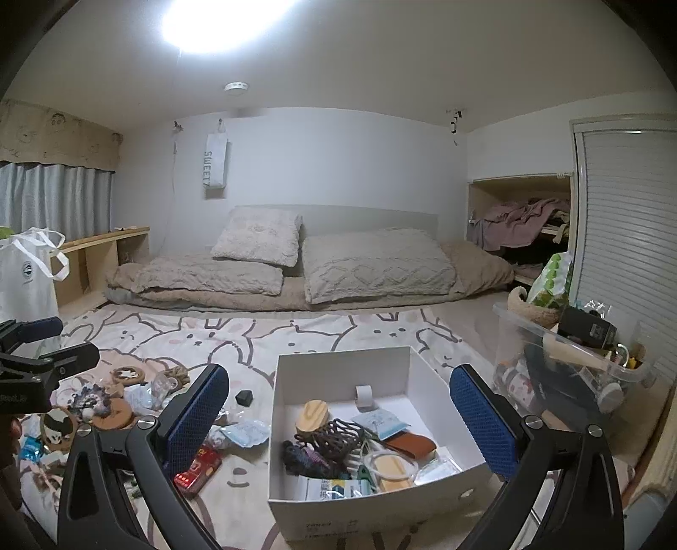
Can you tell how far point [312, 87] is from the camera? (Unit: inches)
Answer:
36.6 in
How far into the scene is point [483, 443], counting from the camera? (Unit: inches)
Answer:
2.9 in
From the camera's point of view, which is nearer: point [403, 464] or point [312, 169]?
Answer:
point [403, 464]
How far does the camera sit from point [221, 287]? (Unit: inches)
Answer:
37.1 in
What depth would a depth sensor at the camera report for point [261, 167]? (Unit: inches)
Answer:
47.8 in
